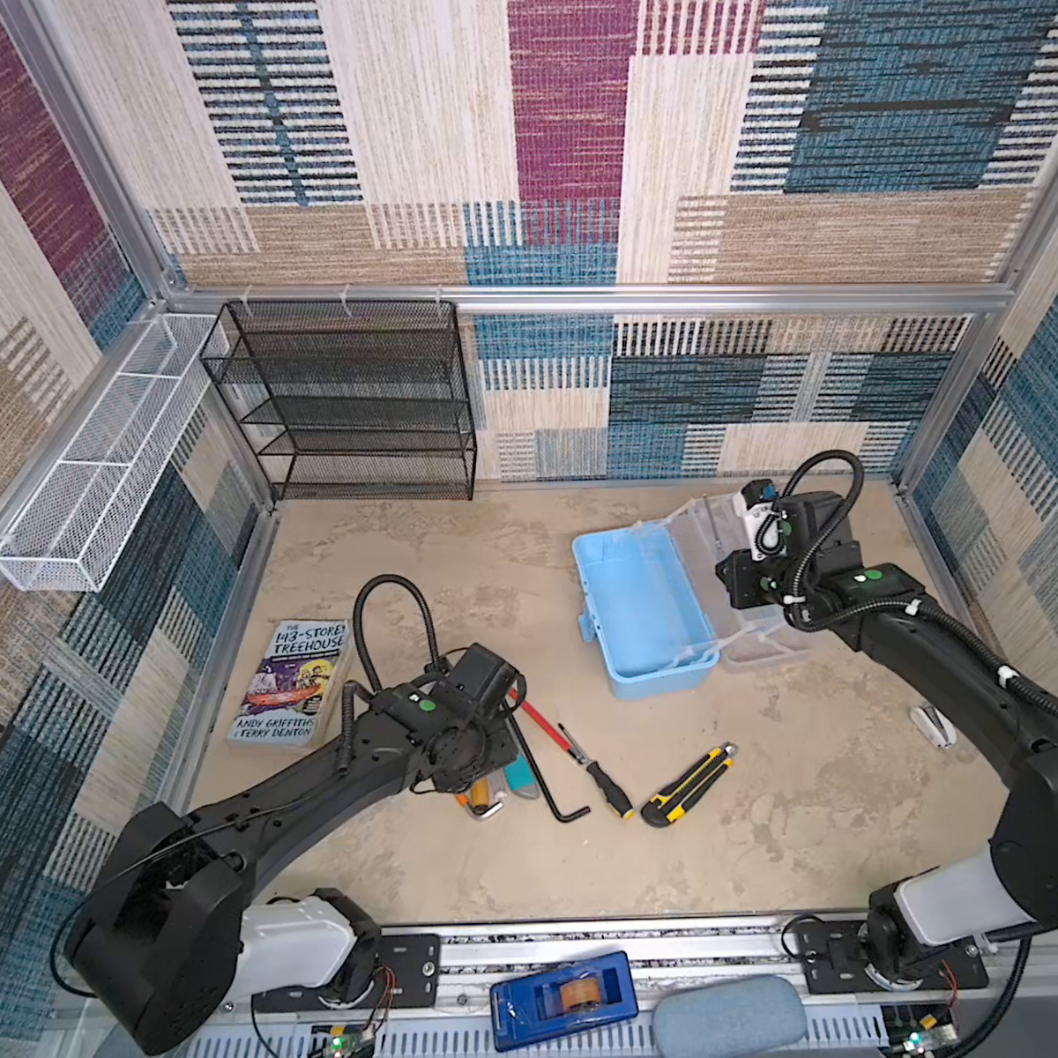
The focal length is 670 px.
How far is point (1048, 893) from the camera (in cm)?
45.0
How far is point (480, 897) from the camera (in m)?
0.80
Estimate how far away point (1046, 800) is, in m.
0.43
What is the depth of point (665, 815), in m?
0.84
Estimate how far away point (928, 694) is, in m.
0.55
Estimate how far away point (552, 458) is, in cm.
123.5
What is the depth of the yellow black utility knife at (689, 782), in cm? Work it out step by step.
Real size ≈ 16.4 cm
Edges: (647, 825), (731, 740)
Size in the image = √((731 − 647)² + (825 − 740)²) = 120 px
Distance = focal length × real size / size in the image = 670 × 16.4 / 120 = 91.6 cm
